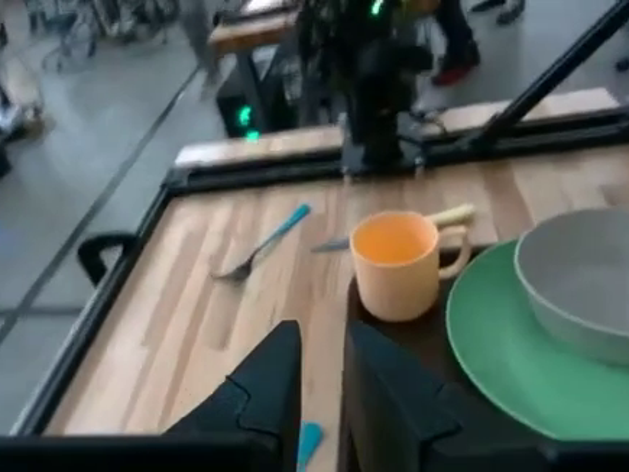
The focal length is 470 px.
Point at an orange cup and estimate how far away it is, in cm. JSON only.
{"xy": [395, 238], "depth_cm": 50.5}
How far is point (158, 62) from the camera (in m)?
4.584
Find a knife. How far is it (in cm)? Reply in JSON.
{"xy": [460, 215], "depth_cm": 59.9}
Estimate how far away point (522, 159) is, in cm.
67.5
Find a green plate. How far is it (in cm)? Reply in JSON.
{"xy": [579, 398], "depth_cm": 39.1}
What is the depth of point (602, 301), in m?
0.458
